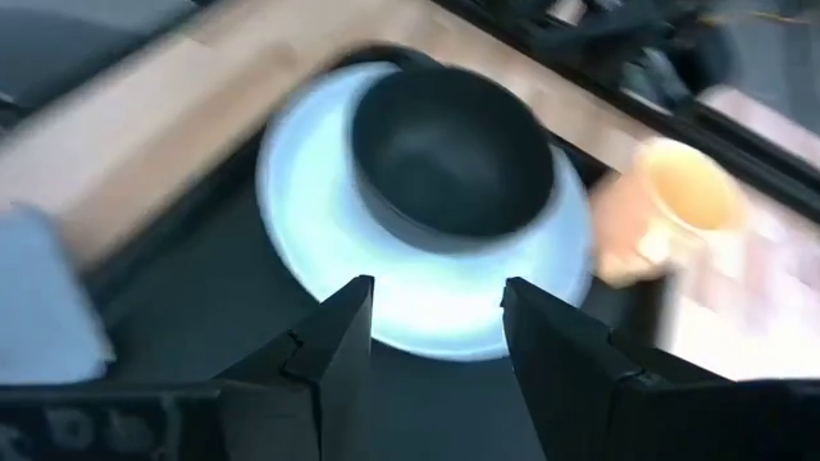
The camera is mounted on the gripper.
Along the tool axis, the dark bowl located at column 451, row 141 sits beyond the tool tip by 23 cm.
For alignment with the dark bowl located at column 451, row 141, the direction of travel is right.
